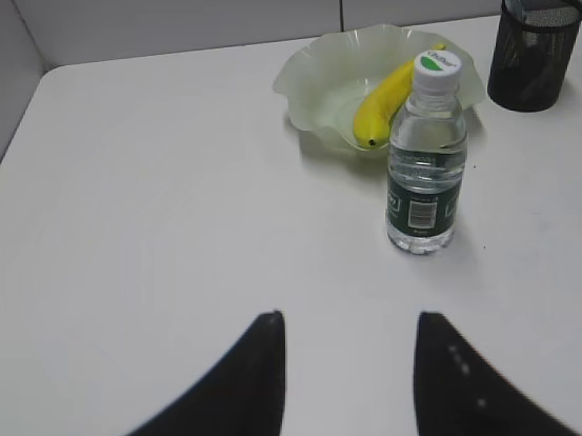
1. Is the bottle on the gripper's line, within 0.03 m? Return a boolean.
False
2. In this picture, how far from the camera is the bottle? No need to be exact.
~0.35 m.
